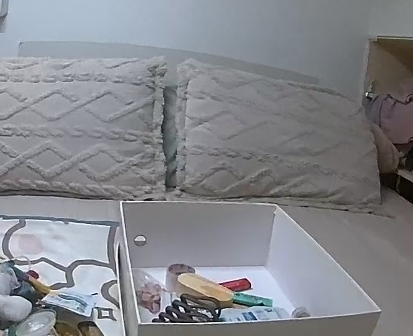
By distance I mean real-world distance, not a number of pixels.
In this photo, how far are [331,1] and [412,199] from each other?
0.843 m

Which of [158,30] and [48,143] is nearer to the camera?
[48,143]

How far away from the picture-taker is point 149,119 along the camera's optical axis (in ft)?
3.293

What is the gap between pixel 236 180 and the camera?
1.028 metres

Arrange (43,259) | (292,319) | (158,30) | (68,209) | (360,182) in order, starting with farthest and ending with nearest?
(158,30) > (360,182) > (68,209) > (43,259) > (292,319)

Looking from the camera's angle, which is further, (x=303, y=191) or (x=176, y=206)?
(x=303, y=191)

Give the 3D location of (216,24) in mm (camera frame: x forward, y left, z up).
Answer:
(1397, -54, 547)

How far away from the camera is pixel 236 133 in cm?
103.5

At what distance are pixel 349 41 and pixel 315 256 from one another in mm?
1325

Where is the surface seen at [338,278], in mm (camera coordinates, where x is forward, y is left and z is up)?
(442, -165, -126)

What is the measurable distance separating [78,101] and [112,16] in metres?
0.535

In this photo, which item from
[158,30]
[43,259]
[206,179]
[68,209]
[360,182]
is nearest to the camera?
[43,259]

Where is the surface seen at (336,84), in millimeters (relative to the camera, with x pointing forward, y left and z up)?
(1574, -557, 377)

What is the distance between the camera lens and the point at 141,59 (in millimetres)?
1021

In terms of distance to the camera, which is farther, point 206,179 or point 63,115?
point 206,179

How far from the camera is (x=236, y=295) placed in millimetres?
529

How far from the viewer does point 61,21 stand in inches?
49.49

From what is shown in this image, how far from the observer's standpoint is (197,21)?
137.8 cm

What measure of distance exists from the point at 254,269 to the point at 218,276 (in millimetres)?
73

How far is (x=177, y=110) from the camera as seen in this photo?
103.5 cm

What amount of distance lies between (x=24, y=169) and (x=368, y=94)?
1386 millimetres

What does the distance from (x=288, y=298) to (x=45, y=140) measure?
0.674m

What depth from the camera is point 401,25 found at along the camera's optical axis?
4.360ft
